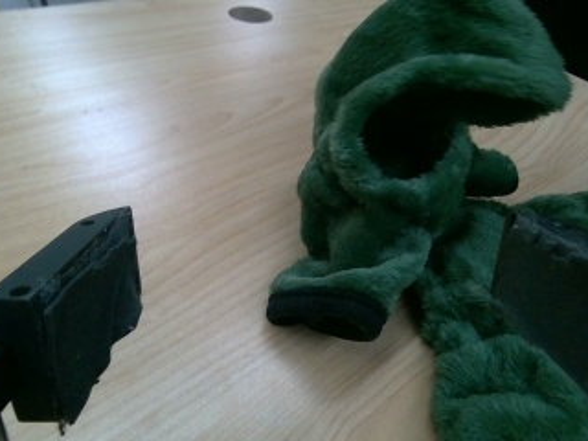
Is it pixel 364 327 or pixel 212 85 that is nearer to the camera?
pixel 364 327

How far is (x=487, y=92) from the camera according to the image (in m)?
0.14

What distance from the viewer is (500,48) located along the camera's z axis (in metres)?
0.14

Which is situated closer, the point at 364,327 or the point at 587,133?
the point at 364,327

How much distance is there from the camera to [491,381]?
0.540 ft

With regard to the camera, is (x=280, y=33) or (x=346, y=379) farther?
(x=280, y=33)

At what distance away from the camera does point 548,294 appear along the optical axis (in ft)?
0.27

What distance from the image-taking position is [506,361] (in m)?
0.17

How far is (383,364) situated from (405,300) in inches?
1.52

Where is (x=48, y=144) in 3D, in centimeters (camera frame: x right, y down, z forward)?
(-15.4, -4.8, 24.3)

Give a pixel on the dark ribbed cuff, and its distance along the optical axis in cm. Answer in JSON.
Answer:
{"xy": [327, 313], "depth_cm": 16.1}

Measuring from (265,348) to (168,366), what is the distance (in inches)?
1.62

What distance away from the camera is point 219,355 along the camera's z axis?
0.548 feet

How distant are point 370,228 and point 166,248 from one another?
0.10m

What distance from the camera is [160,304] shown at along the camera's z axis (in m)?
0.18

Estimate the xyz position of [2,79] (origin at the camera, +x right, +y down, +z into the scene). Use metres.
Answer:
(-0.216, -0.104, 0.284)

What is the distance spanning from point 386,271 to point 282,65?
271 mm

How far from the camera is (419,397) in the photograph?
169mm
